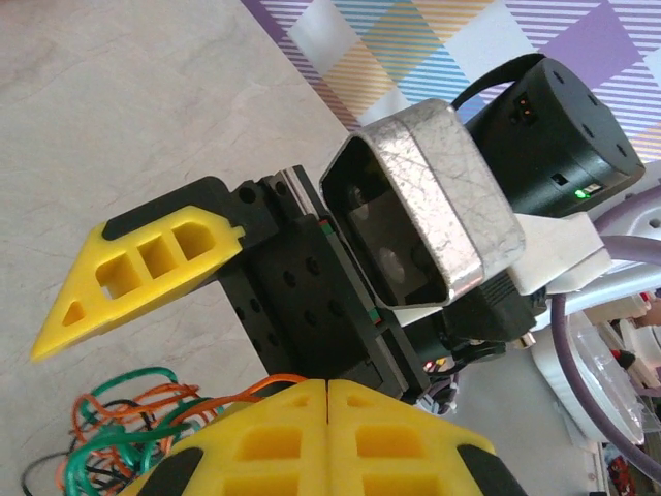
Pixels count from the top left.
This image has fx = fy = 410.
Between the spot at (291, 322) and the spot at (147, 248), the one more in the foreground is the spot at (147, 248).
Between the spot at (627, 390) and the spot at (138, 260), the one more in the foreground is the spot at (138, 260).
Between the spot at (643, 76) and the spot at (574, 120), the one more in the foreground is the spot at (574, 120).
The depth of the spot at (148, 185) is 0.344 metres.
The vector from the spot at (627, 390) to the spot at (291, 322) has a length of 0.851 metres.
